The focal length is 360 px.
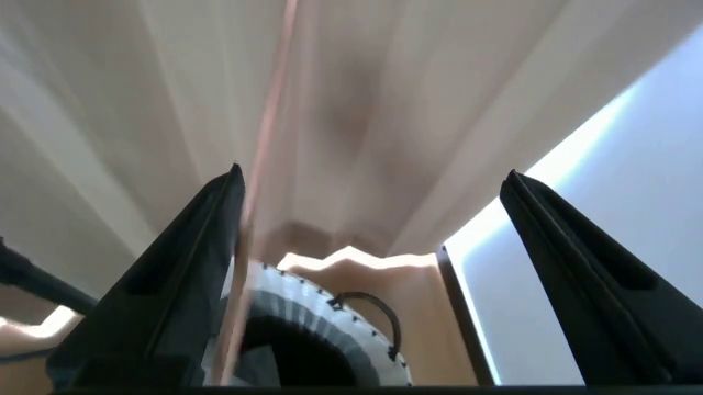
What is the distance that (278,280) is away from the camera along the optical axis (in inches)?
26.90

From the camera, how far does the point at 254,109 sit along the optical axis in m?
0.445

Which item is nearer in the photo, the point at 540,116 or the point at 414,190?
the point at 540,116

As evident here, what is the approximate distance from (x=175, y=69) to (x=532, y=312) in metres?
0.882

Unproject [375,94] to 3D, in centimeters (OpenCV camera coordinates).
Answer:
(2.9, -14.0, 47.7)

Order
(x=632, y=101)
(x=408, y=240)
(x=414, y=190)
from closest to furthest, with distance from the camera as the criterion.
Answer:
1. (x=632, y=101)
2. (x=414, y=190)
3. (x=408, y=240)

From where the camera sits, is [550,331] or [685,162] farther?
[550,331]

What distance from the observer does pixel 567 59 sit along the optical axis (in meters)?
0.490

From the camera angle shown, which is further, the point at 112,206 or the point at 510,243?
the point at 510,243

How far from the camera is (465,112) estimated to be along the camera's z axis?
557 mm

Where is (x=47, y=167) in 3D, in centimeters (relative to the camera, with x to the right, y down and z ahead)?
(-41.9, -4.5, 48.2)

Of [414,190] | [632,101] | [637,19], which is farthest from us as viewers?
[414,190]

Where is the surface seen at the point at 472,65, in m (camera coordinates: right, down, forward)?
(0.156, -0.176, 0.468)

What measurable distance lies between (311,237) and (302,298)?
0.194m

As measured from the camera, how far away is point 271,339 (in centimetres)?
99.1

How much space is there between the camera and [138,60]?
0.360 m

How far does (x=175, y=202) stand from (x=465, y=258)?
85.0 centimetres

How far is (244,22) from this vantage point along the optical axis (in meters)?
0.343

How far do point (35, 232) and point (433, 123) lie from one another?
0.662 metres

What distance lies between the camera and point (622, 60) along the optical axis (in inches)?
20.18

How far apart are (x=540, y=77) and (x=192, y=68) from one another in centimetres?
46.3

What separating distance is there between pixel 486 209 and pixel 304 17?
0.770m

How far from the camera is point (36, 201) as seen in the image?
1.743 ft
